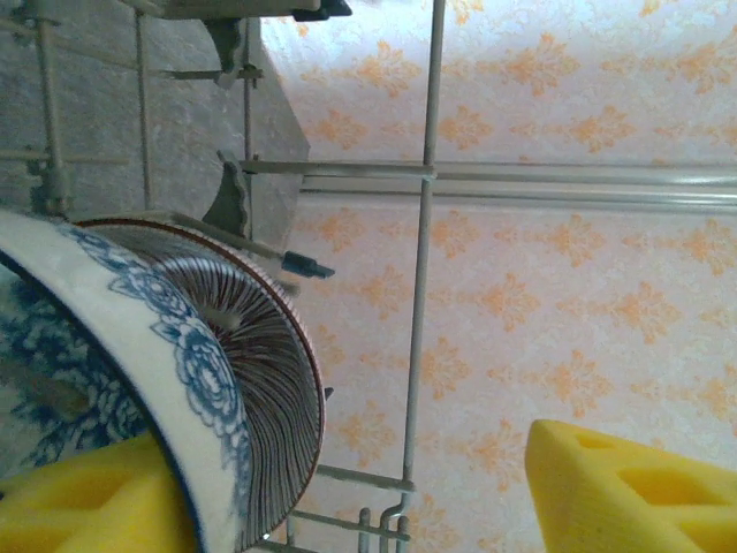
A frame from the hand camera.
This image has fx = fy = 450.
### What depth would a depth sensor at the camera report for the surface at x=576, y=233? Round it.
The image puts the surface at x=576, y=233 at a depth of 46 cm.

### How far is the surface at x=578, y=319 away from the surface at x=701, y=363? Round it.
Taking depth into account, the surface at x=578, y=319 and the surface at x=701, y=363 are 11 cm apart.

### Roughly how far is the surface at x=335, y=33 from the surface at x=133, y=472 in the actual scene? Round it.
The vector from the surface at x=335, y=33 to the surface at x=133, y=472 has a length of 36 cm.

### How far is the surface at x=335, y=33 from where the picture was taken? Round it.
The image puts the surface at x=335, y=33 at a depth of 36 cm.

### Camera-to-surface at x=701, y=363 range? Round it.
From the look of it, the surface at x=701, y=363 is 39 cm from the camera.

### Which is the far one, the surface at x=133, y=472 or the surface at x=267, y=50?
Between the surface at x=133, y=472 and the surface at x=267, y=50, the more distant from the lens is the surface at x=267, y=50.

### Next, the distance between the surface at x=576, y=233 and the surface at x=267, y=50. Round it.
The actual distance between the surface at x=576, y=233 and the surface at x=267, y=50 is close to 34 cm.

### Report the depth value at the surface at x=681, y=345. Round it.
The surface at x=681, y=345 lies at roughly 40 cm from the camera.

